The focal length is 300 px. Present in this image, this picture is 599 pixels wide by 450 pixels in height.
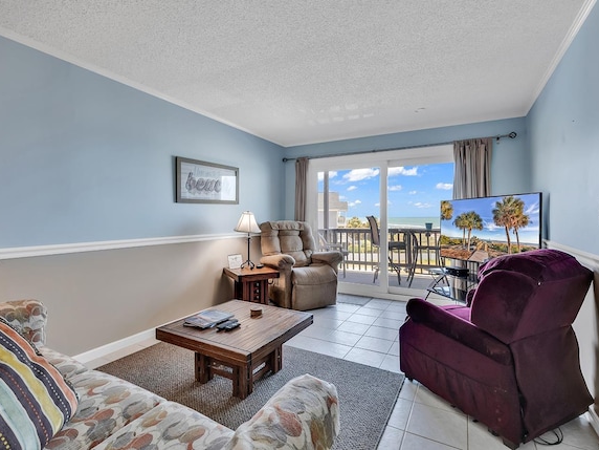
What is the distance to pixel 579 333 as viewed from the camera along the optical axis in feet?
6.73

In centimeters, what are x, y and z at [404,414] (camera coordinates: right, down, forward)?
(65, 118, 186)

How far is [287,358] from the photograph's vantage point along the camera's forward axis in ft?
8.40

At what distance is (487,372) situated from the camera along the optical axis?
1656 millimetres

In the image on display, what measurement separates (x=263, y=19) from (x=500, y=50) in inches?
70.7

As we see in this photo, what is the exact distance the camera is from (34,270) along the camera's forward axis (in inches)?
85.0

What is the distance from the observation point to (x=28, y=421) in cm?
92

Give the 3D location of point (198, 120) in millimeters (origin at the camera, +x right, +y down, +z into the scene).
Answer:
(-1194, -1232, 3489)

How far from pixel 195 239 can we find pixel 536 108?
3.92 m

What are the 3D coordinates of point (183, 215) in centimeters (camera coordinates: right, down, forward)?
(-131, -11, 333)

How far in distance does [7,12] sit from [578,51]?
143 inches

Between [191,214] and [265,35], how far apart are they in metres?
2.08

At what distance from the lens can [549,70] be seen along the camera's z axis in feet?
8.34

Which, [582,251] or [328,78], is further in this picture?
[328,78]

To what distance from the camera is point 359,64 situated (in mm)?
2445

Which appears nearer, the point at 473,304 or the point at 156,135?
the point at 473,304

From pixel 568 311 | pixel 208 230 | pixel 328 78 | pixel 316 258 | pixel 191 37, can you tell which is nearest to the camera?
pixel 568 311

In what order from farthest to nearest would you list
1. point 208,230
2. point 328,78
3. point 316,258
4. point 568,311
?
point 316,258, point 208,230, point 328,78, point 568,311

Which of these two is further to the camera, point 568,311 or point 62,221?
point 62,221

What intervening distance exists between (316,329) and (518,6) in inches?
121

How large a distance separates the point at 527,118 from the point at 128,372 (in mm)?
4832

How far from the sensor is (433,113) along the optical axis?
3.63 m

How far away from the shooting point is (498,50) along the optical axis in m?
2.29
